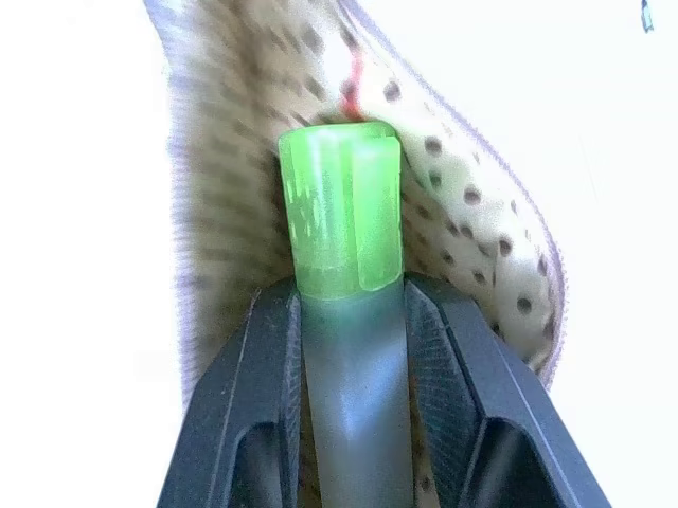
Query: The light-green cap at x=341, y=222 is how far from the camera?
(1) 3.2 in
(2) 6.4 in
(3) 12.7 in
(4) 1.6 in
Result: (1)
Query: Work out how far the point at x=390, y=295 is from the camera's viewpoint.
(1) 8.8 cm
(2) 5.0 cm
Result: (1)
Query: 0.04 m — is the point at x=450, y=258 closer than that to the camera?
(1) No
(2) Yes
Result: (1)
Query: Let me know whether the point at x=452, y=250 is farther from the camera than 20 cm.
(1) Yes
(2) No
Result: (2)
